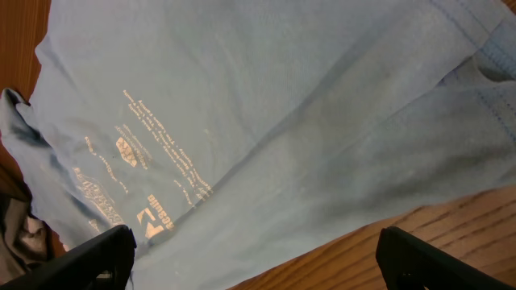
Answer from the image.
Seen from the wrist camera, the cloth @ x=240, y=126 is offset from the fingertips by 0.5 inches to the left.
